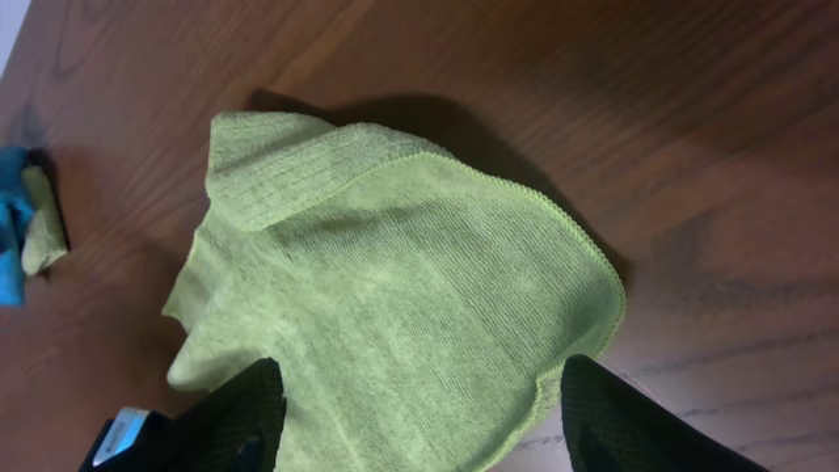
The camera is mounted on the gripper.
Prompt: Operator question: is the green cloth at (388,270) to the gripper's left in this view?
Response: yes

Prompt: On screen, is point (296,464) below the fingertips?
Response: yes

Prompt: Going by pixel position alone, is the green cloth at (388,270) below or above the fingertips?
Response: above

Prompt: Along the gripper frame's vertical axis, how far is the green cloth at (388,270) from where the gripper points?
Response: 0.047 m down

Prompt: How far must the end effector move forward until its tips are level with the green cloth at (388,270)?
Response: 0.138 m

